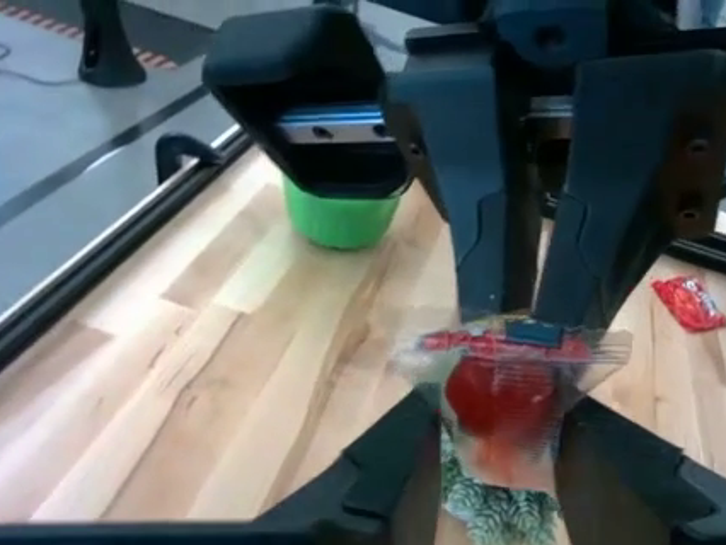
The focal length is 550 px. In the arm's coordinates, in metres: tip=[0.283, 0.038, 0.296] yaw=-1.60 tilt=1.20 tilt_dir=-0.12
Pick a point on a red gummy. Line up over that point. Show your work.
Red gummy: pixel (493, 409)
Spot straight below the gripper: (497, 408)
Error right in the picture ≈ -0.004 m
Error up in the picture ≈ -0.007 m
Picture right, in the arm's axes = (cos(yaw), sin(yaw)) = (cos(-1.60), sin(-1.60)) = (-0.029, -1.000)
Picture up, in the arm's axes = (-sin(yaw), cos(yaw)) = (1.000, -0.029)
Move = error right · picture right + error up · picture up = -0.004 · (-0.029, -1.000) + (-0.007) · (1.000, -0.029) = (-0.007, 0.004) m
Target = tip + move = (0.283, 0.038) + (-0.007, 0.004) = (0.276, 0.042) m
Distance to move = √((-0.007)² + 0.004²) = 0.008 m
Lined up before the move (within 0.02 m)? 0.008 < 0.02, so yes
